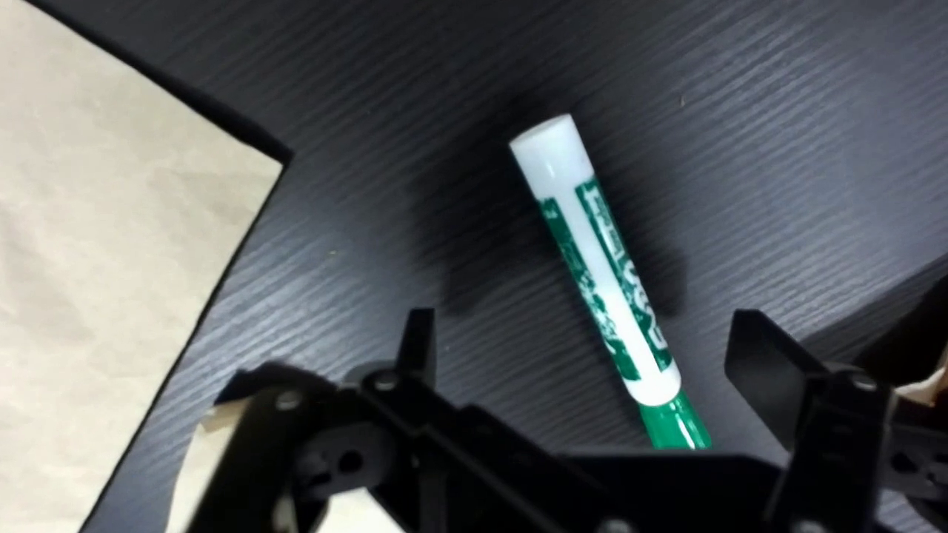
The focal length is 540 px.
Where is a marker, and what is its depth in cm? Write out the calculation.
Location: (606, 277)
Opposite edges: (586, 302), (639, 279)
Size in the image = √((639 - 586)² + (302 - 279)²) = 58 px
Real size ≈ 1.7 cm
Depth = focal length × real size / size in the image = 540 × 1.7 / 58 = 15.8 cm
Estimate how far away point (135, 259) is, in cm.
16.6
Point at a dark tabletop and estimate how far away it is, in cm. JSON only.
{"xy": [355, 281], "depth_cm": 17.2}
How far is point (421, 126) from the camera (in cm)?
15.8
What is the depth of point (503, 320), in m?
0.177
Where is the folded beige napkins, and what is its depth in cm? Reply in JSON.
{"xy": [112, 260], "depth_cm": 16.6}
